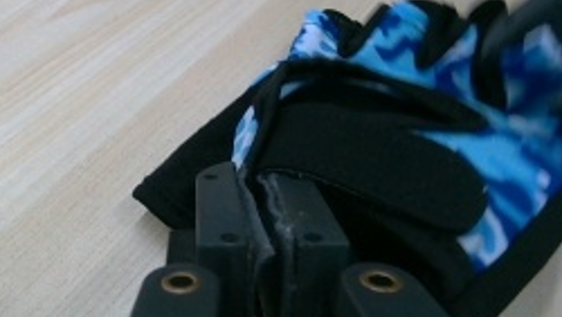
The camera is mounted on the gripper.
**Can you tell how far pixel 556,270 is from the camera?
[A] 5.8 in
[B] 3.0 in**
[A]

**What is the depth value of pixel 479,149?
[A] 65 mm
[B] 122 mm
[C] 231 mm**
[B]

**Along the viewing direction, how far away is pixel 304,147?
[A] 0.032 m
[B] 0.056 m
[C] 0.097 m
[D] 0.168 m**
[C]

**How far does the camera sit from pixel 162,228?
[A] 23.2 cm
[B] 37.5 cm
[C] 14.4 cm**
[C]

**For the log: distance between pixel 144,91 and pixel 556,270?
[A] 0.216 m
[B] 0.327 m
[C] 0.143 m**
[C]

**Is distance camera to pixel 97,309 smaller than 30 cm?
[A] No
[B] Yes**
[B]

